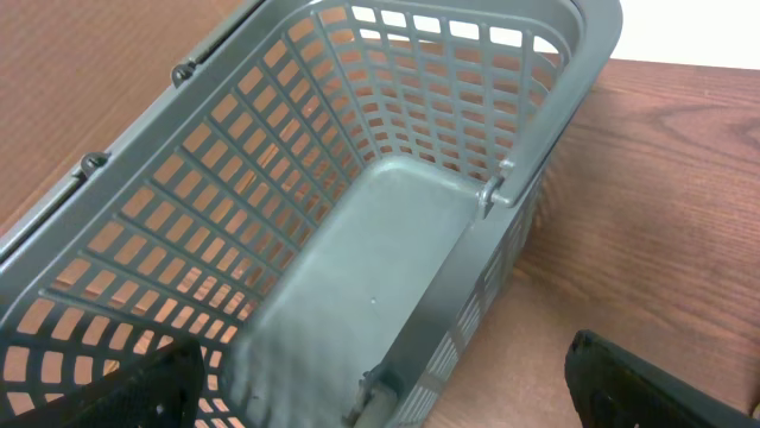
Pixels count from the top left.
The grey basket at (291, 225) is located 0.390 m from the end effector's fingertips.
